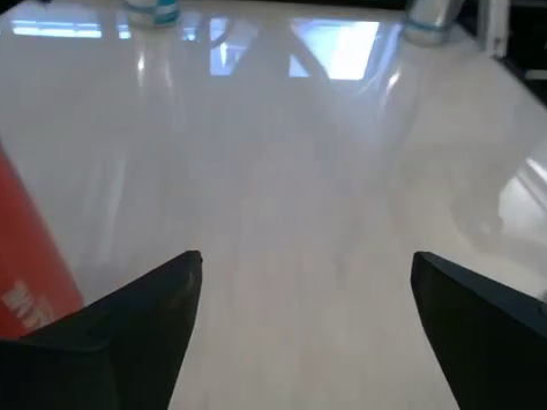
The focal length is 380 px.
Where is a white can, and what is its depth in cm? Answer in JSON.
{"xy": [154, 10], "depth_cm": 35.6}
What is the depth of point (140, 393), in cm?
7.2
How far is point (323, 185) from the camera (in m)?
0.24
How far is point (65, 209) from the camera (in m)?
0.21
